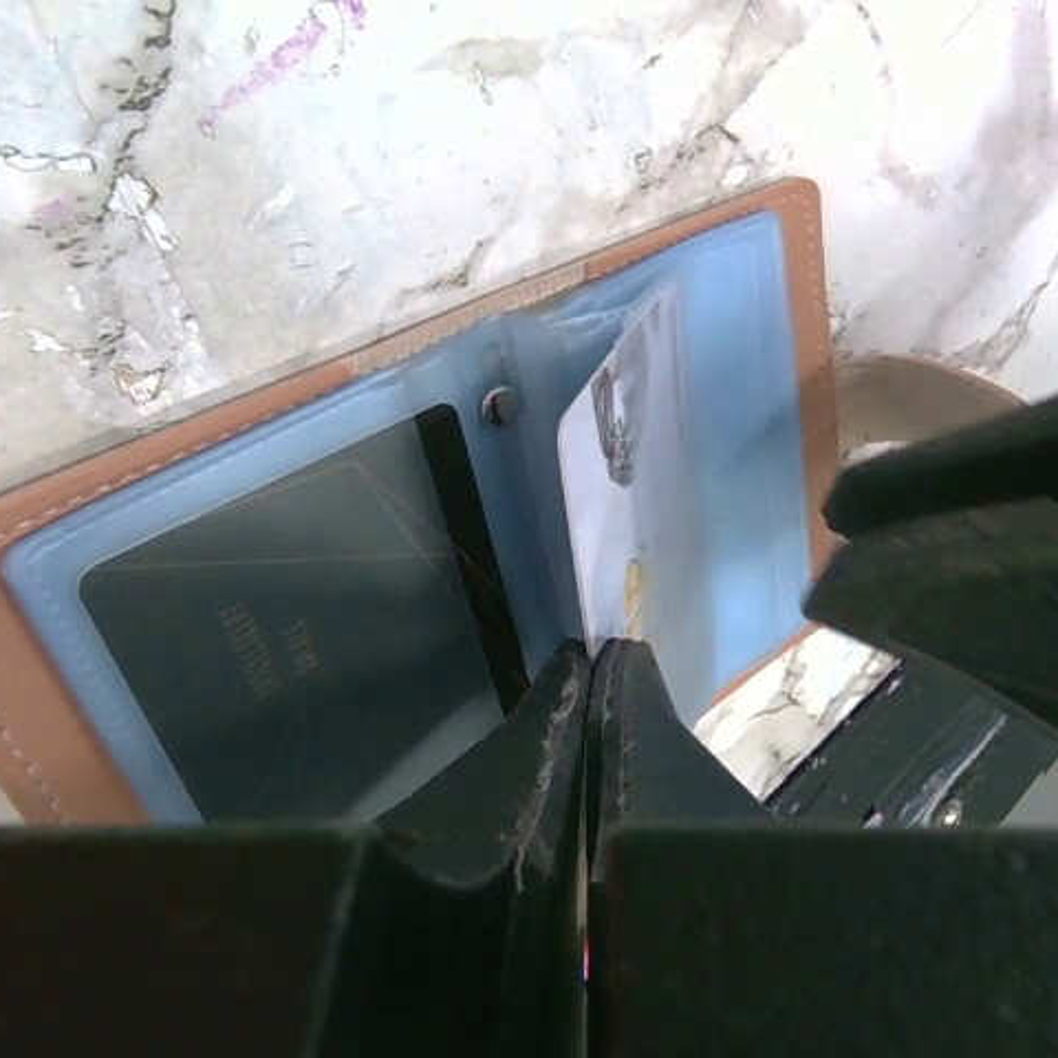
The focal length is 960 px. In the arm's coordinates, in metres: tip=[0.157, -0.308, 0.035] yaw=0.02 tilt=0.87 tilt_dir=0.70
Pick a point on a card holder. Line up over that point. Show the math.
Card holder: pixel (106, 567)
Going straight down, the gripper lands at: (539, 626)
Error right in the image ≈ -0.060 m
Error up in the image ≈ 0.027 m
Image right, in the arm's axes = (cos(yaw), sin(yaw)) = (cos(0.02), sin(0.02)) = (1.000, 0.020)
Image up, in the arm's axes = (-sin(yaw), cos(yaw)) = (-0.020, 1.000)
Move = error right · image right + error up · image up = -0.060 · (1.000, 0.020) + 0.027 · (-0.020, 1.000) = (-0.061, 0.026) m
Target = tip + move = (0.157, -0.308) + (-0.061, 0.026) = (0.096, -0.282) m
Distance to move = √((-0.061)² + 0.026²) = 0.066 m
Lined up before moving (within 0.02 m)? 0.066 ≥ 0.02, so no
